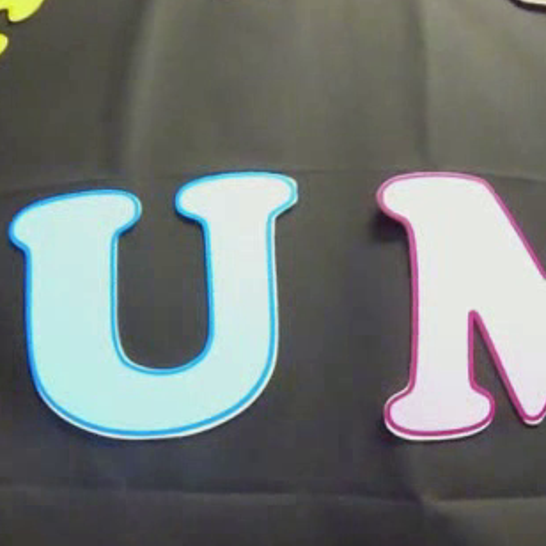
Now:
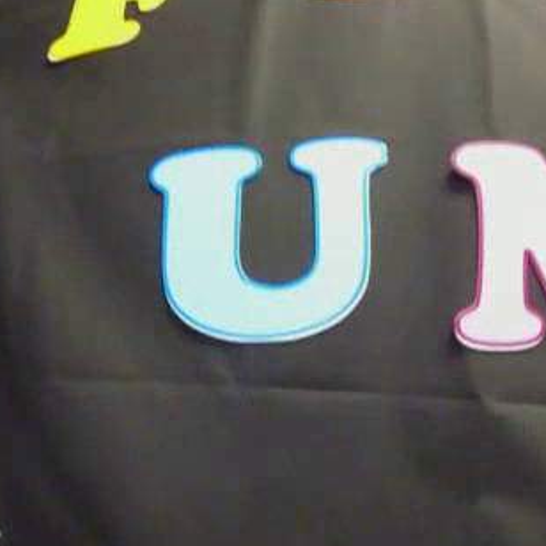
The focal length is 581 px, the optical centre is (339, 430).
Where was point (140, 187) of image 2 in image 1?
[0, 244]
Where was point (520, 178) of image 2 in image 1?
[462, 218]
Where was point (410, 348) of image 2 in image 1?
[331, 440]
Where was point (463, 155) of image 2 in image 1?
[393, 191]
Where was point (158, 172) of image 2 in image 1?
[19, 225]
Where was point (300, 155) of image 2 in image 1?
[189, 197]
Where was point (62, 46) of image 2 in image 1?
out of view
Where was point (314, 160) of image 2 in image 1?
[206, 203]
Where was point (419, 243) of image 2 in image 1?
[338, 307]
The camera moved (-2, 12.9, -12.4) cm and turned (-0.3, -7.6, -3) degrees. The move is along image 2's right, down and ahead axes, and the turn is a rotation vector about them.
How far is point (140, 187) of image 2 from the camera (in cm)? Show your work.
Match in image 1: (0, 244)
Lens distortion: too large to triangulate
Depth ≈ 75.6 cm
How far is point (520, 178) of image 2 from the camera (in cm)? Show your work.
Match in image 1: (462, 218)
Lens distortion: too large to triangulate
Depth ≈ 69.1 cm
